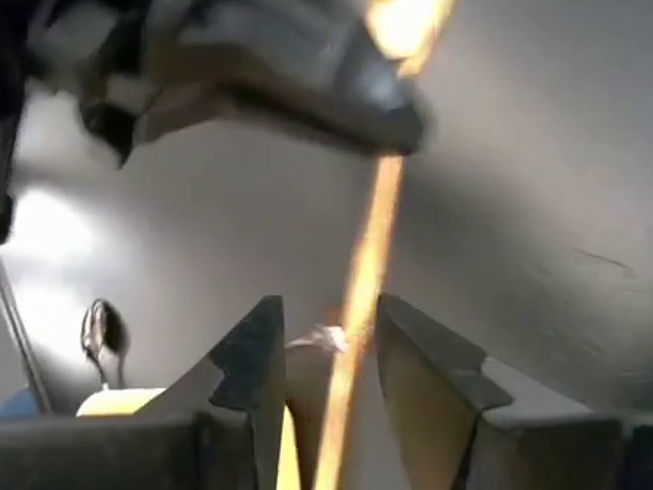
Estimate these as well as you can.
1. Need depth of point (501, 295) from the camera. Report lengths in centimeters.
I'd say 28.5 centimeters.
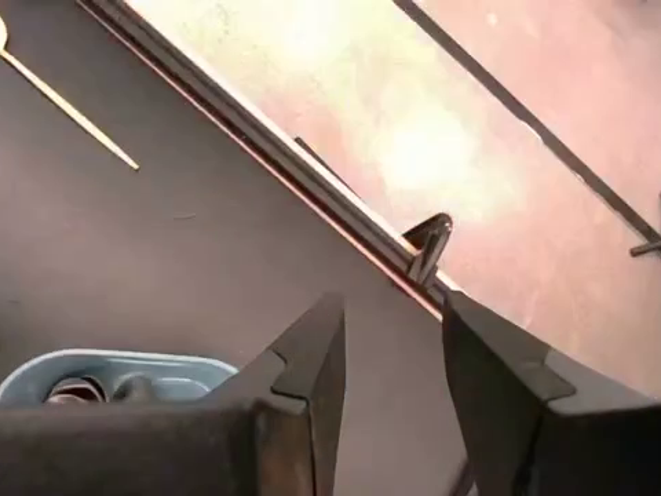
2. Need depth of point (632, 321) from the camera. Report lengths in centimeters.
I'd say 167.7 centimeters.
